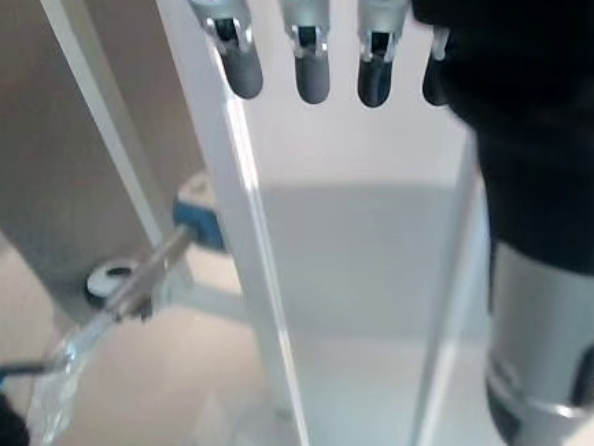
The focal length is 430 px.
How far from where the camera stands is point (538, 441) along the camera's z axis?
8.4 cm

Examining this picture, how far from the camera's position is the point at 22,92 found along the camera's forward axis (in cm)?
63.8

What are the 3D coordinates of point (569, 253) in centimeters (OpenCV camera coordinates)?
(4.0, 0.4, 5.8)

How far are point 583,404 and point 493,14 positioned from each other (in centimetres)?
7.0

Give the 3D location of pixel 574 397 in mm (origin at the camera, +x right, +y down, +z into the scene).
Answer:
(52, 32, 73)

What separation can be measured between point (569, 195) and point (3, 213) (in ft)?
2.455

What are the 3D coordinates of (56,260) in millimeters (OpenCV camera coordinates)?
(-380, 61, 758)

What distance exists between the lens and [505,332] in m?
0.075

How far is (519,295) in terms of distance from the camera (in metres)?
0.068

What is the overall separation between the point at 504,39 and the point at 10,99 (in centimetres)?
70.9

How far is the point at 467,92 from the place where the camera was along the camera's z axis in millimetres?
58

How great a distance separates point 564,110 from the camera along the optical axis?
4.8 cm

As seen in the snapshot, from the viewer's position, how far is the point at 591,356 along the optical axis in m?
0.066

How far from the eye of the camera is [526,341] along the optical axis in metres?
0.071

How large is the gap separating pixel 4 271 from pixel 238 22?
2.252 ft

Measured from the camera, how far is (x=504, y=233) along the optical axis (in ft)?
0.215
